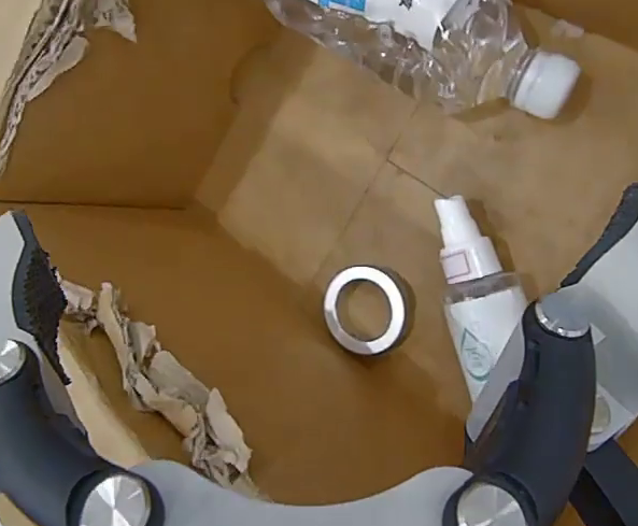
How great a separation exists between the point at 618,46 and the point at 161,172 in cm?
27.8

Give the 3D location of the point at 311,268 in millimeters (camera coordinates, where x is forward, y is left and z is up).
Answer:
(337, 11, -5)

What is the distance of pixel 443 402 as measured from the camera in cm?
29.8

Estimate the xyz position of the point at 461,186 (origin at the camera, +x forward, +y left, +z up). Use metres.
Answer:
(0.285, -0.074, 0.040)

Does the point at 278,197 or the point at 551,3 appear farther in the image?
the point at 278,197

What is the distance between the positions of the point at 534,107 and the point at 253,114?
0.628 ft

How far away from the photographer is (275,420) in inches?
9.29

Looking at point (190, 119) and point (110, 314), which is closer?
point (110, 314)

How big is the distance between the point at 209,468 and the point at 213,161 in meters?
0.228

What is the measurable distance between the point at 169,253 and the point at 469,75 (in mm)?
196

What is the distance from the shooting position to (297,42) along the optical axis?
1.086 feet

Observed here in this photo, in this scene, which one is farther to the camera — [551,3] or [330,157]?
[330,157]

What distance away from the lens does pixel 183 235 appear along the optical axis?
1.121ft

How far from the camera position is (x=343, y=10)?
0.834 feet

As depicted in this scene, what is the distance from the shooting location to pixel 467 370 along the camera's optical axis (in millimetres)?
254

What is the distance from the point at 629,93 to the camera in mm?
239

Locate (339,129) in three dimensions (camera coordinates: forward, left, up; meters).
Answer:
(0.322, -0.007, 0.082)

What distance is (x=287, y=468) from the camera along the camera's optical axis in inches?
8.49

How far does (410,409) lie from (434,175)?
0.126 m

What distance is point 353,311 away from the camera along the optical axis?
31.6 centimetres

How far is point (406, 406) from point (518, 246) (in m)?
0.102
